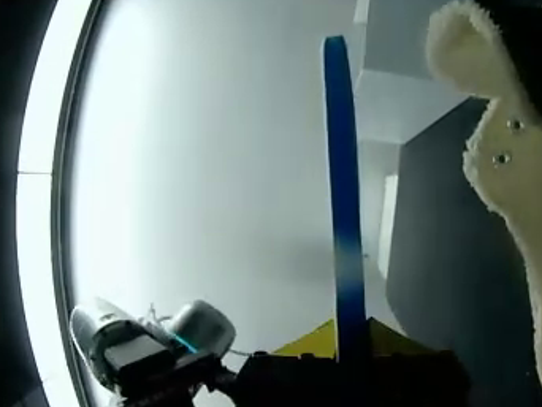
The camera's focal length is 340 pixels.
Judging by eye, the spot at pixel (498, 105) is 0.12 meters from the camera.
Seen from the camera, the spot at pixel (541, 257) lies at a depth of 0.12 meters.
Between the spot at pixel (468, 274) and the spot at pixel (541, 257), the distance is 0.23 meters.
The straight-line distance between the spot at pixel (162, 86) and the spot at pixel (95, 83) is 0.54 meters.
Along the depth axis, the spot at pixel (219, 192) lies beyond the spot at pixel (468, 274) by 1.39 meters.
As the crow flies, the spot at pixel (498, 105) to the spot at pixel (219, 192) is 1.63 meters.
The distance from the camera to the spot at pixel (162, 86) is 1.72 meters.
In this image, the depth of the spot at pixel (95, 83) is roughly 1.82 meters.
